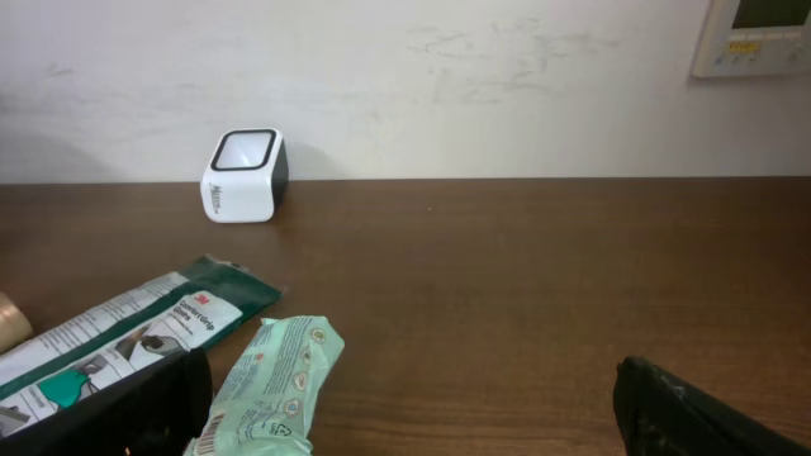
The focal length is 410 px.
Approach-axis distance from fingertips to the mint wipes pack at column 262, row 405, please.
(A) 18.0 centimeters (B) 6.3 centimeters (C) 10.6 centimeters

C

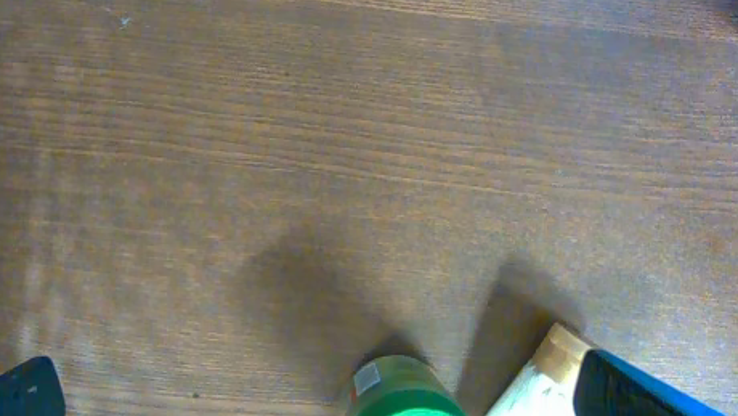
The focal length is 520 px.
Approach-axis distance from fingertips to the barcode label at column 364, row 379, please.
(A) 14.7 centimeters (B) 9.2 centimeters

A

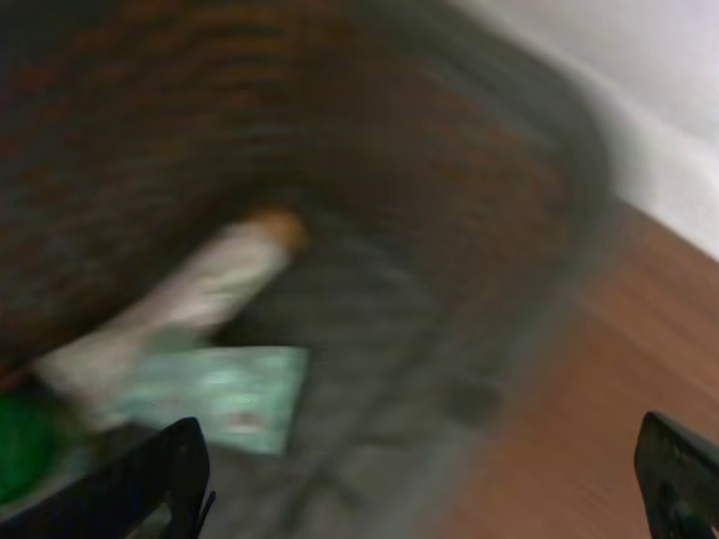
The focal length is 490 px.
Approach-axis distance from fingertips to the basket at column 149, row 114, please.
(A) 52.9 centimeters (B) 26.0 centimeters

B

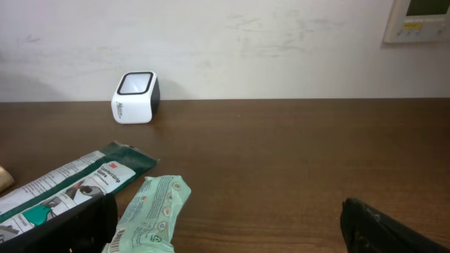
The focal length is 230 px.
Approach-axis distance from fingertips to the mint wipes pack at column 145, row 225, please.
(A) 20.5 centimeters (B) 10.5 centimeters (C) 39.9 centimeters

B

